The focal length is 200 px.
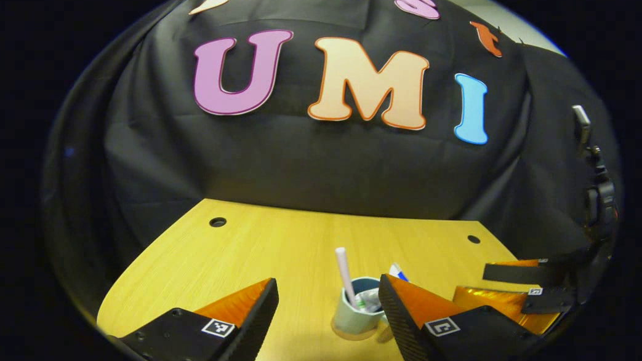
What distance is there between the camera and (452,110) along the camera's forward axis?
0.51 meters

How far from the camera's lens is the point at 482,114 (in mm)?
496

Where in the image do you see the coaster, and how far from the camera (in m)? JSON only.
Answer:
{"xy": [355, 336], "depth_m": 0.214}

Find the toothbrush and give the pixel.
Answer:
[344,275]

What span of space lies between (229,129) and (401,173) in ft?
1.84

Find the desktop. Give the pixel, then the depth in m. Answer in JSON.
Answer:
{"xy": [256, 249], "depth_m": 0.440}

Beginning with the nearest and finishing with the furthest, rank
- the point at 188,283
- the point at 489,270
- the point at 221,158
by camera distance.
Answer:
the point at 188,283, the point at 489,270, the point at 221,158

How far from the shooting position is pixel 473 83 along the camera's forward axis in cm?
46.2

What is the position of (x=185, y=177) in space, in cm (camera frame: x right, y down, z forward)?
(-49.5, -2.5, 59.8)

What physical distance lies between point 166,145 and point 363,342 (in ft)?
2.74

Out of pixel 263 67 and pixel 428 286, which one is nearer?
pixel 428 286

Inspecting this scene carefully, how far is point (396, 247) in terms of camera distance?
481mm

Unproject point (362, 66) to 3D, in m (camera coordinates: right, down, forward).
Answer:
(0.113, -0.380, 0.472)

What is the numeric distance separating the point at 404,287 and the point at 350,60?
1.964 feet

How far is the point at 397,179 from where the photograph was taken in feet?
1.99

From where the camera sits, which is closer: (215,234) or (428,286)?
(428,286)

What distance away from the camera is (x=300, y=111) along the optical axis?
0.53m

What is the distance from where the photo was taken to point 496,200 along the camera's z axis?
60.8 centimetres

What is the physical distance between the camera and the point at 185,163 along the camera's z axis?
1.908 feet

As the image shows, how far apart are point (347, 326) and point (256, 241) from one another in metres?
0.34
